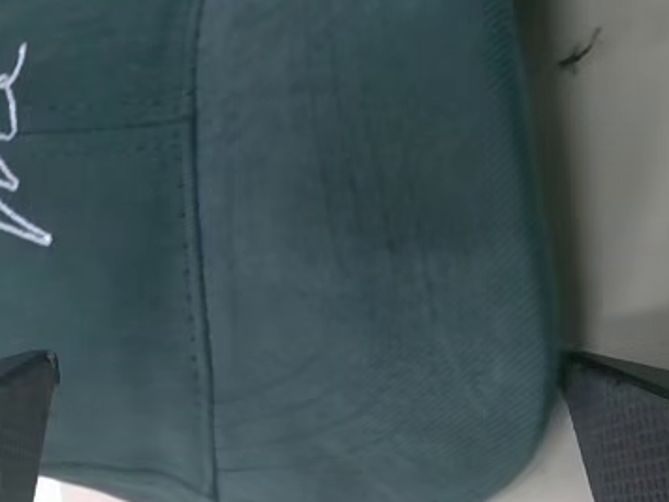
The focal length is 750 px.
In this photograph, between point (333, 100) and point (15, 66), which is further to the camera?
point (15, 66)

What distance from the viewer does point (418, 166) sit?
0.389ft

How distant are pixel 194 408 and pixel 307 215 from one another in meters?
0.061

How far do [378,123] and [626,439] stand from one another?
2.42 inches

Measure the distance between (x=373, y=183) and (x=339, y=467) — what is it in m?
0.057

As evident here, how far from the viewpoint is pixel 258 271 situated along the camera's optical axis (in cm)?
14.8

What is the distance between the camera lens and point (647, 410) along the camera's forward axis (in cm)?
8.5

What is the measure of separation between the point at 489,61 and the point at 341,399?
64mm

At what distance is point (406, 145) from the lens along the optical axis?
12.0 cm

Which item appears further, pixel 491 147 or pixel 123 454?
pixel 123 454

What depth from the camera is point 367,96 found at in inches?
4.96

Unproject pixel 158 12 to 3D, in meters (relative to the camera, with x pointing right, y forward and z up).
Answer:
(-0.044, 0.187, 0.060)

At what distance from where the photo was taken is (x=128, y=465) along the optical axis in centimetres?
18.5

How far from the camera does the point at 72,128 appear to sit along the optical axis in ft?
0.567

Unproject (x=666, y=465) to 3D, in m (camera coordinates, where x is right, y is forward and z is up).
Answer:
(0.035, 0.080, -0.023)

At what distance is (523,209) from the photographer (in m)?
0.108

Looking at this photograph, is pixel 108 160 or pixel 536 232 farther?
pixel 108 160

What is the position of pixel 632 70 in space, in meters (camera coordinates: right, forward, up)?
(0.042, 0.114, 0.026)

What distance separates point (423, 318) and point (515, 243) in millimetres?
20

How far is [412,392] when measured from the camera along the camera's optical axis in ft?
0.410

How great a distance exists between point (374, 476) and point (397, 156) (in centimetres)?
6.0
